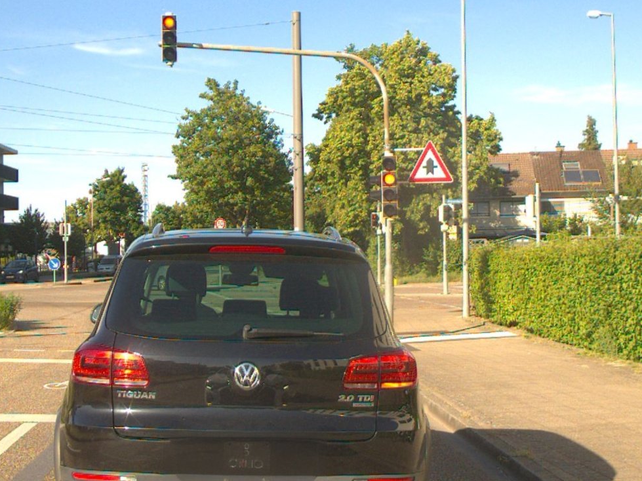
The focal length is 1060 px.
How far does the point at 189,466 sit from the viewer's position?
454 centimetres

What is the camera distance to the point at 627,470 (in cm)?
729

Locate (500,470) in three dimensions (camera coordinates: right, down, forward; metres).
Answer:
(1.33, 1.63, 7.91)

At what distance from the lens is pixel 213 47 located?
770 inches

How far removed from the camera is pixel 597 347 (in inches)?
602

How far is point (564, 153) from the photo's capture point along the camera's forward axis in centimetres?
7774

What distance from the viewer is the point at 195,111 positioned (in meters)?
67.7

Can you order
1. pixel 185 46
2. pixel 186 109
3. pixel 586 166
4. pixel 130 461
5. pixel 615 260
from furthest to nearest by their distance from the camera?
1. pixel 586 166
2. pixel 186 109
3. pixel 185 46
4. pixel 615 260
5. pixel 130 461

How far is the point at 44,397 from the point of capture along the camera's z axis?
11438 mm

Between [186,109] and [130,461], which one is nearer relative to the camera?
[130,461]

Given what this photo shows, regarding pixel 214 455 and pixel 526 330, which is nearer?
pixel 214 455

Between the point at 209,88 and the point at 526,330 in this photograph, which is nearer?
the point at 526,330

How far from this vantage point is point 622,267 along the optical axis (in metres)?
14.5

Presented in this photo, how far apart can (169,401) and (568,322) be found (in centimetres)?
1328

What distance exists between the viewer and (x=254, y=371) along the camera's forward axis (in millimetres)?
4581

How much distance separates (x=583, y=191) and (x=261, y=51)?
57074mm

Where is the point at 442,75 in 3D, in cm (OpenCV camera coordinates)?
(571, -742, 5016)

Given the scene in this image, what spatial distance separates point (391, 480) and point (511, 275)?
15.8 metres

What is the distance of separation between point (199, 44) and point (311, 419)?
15.6m

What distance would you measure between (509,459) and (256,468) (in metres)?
3.70

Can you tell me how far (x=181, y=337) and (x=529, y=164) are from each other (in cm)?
7401

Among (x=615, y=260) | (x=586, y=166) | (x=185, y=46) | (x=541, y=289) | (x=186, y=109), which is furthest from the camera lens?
(x=586, y=166)

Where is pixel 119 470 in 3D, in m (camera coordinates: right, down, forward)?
(-0.92, 1.00, 4.78)
